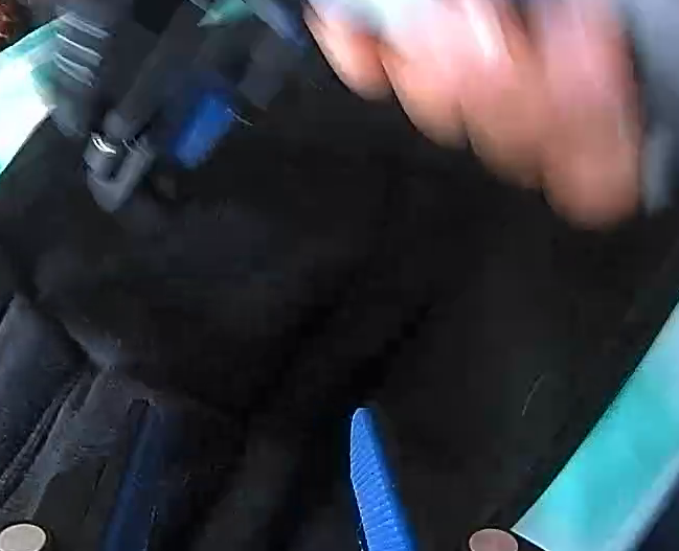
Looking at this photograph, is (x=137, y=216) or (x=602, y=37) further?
(x=137, y=216)

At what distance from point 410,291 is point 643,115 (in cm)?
10.9

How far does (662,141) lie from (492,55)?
34 mm

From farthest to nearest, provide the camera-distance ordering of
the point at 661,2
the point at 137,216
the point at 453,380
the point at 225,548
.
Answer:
1. the point at 137,216
2. the point at 453,380
3. the point at 225,548
4. the point at 661,2

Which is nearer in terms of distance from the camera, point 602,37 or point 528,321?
point 602,37

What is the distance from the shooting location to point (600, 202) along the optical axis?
0.112 meters

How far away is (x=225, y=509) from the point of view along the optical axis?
16.1cm

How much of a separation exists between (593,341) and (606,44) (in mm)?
108

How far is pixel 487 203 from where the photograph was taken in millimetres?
216

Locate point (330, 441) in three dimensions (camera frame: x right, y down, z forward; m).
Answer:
(-0.002, 0.045, 0.172)

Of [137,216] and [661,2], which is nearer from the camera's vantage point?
[661,2]

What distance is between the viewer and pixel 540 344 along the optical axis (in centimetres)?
18.3

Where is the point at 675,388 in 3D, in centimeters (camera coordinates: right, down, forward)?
(10.3, 3.4, 17.6)

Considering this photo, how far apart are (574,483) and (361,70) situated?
0.397 ft

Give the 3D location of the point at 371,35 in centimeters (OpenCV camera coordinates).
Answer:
(0.8, -4.9, 12.7)

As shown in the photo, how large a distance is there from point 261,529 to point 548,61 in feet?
0.424

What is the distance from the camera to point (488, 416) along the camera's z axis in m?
0.172

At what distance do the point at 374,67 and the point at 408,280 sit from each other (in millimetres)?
86

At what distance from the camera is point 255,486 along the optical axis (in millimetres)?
164

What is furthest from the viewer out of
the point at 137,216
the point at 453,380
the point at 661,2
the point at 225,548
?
the point at 137,216

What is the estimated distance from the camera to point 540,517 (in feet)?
0.520

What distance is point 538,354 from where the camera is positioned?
181 millimetres

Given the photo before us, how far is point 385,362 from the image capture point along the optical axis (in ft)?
0.617
